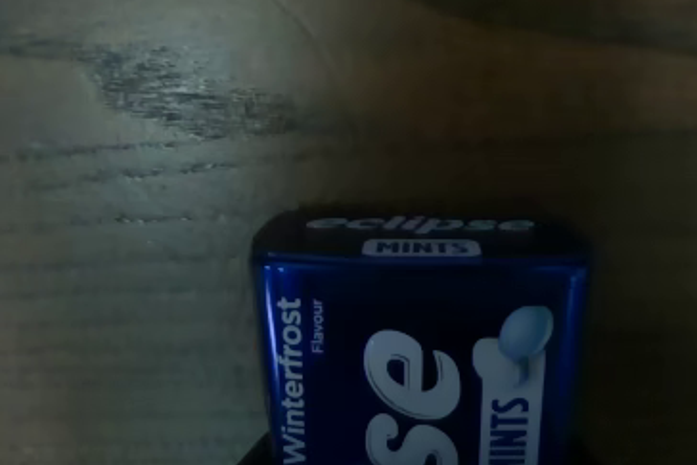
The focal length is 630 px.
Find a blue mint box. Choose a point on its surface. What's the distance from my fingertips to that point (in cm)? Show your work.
Where the fingertips would meet: pixel (435, 434), depth ≈ 9.9 cm
Blue mint box: pixel (422, 398), depth ≈ 7.2 cm
Forward = object depth - fingertip depth = 7.2 - 9.9 = -2.7 cm
Right of the fingertips ≈ -0.2 cm
Down from the fingertips ≈ -1.2 cm
Distance = sqrt(forward^2 + right^2 + down^2) = sqrt((-2.7)^2 + (-0.2)^2 + (-1.2)^2) = 3.0 cm
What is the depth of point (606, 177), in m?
0.09
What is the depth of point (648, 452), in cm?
10.2
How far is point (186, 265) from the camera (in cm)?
9.3
